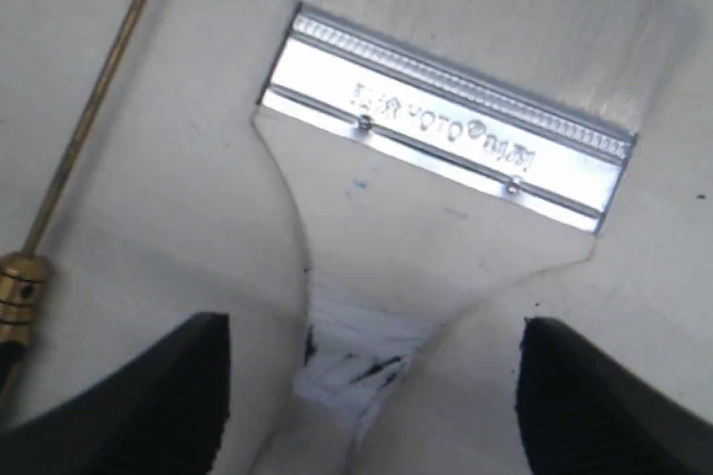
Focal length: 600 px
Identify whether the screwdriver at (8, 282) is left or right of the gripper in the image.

left

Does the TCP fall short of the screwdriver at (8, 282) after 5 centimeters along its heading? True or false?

false

